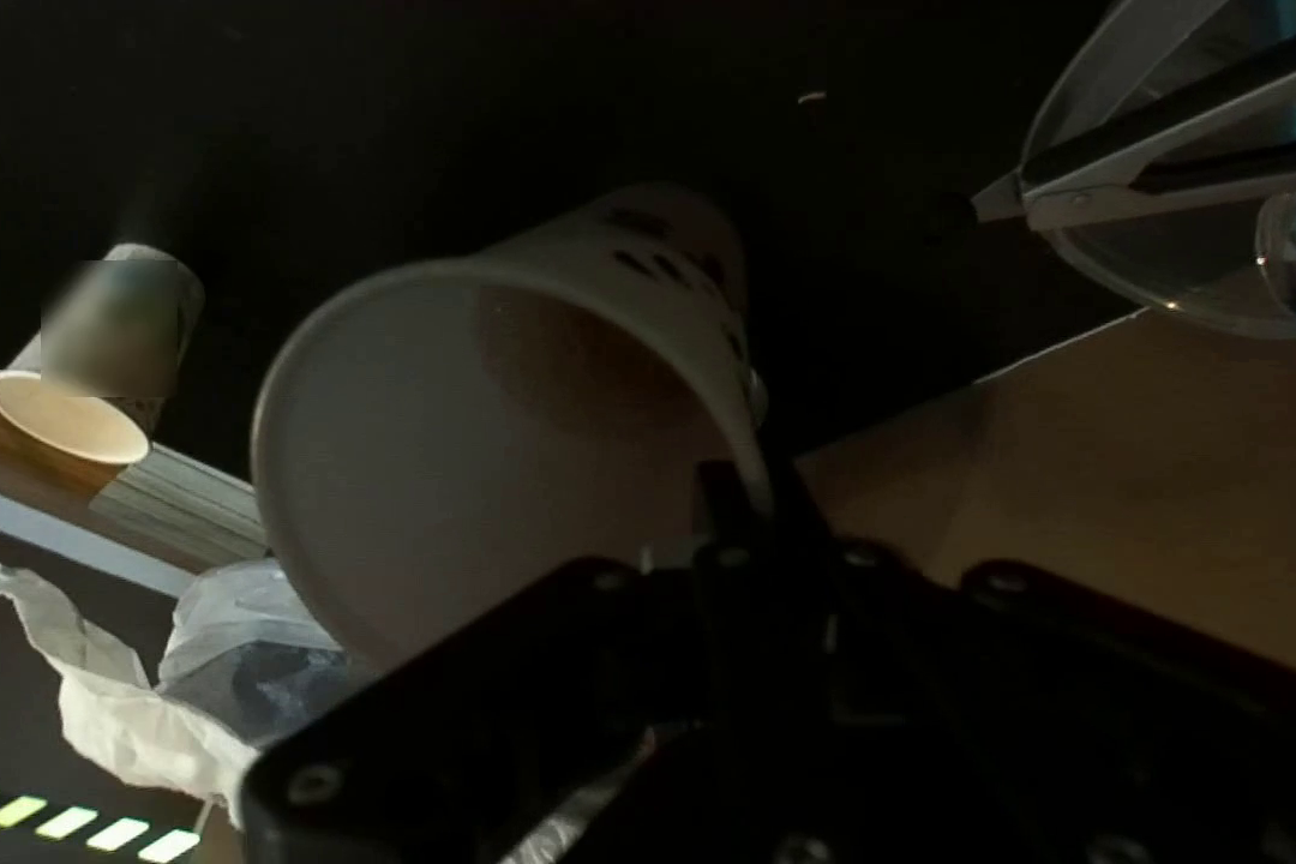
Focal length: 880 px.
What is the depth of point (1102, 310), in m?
0.44
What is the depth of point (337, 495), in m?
0.20
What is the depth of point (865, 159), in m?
0.40
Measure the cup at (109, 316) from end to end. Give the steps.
True span: about 13.0 cm
Opposite edges: (56, 446), (139, 245)
Span in the image = sqrt((139 - 56)^2 + (446 - 245)^2) = 217 px
